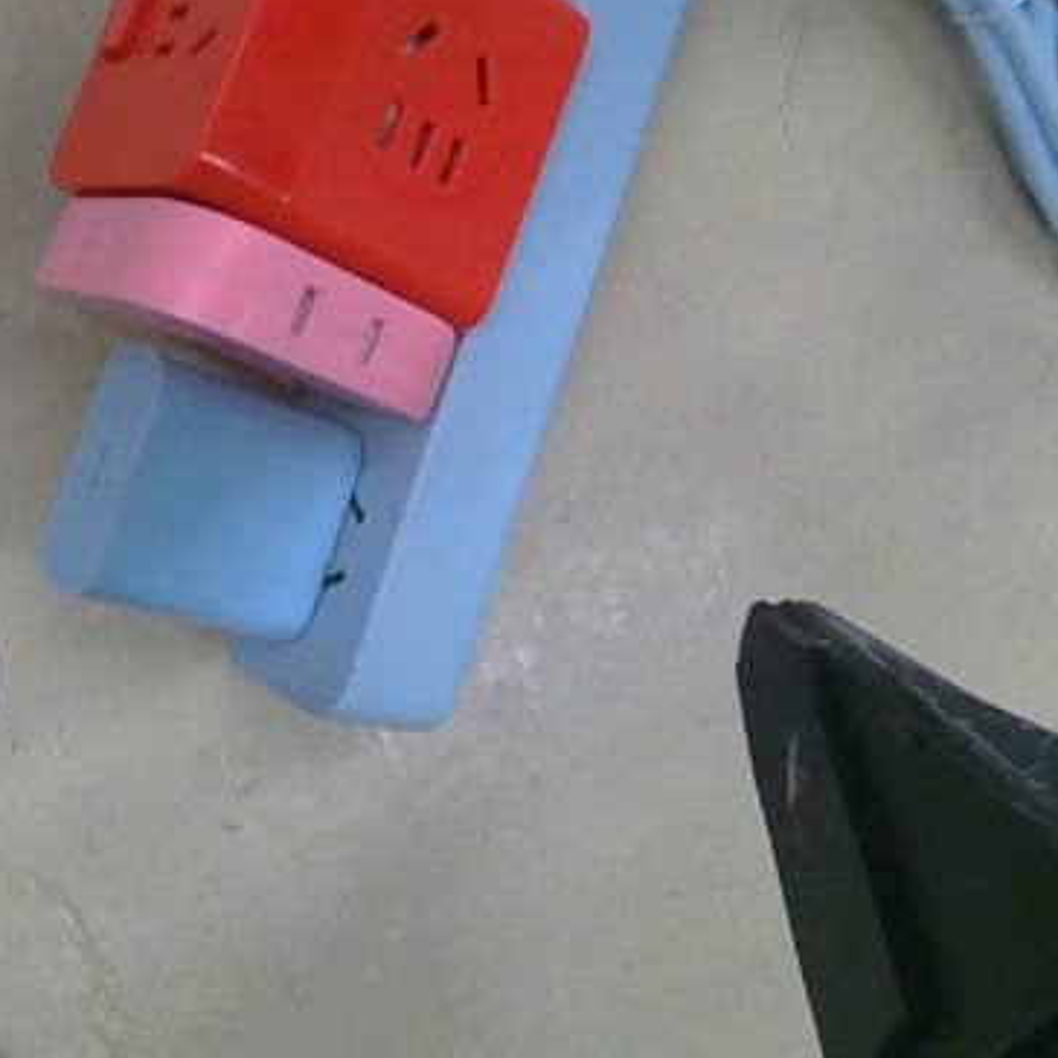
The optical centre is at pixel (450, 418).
Operator: Identify the pink plug and give its position relative to the camera as x, y, z in mm, using the axes x forward, y right, z down.
Robot: [178, -29, -15]
Operator: Write the position of the blue power strip relative to the camera as x, y, z, in mm, using the axes x forward, y right, z down.
Robot: [222, 13, -15]
